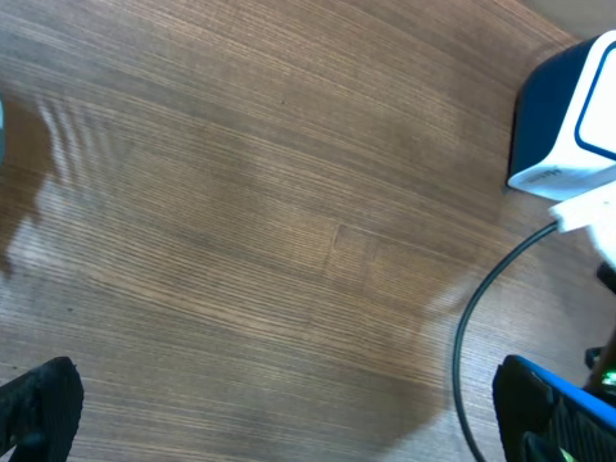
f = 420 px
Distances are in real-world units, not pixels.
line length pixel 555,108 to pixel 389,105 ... 0.14m
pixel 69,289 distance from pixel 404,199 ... 0.26m
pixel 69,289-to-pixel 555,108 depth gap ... 0.09m
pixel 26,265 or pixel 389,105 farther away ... Pixel 389,105
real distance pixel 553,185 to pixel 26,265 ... 0.42m
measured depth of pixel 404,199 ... 0.36m
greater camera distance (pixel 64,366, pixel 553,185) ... Pixel 553,185
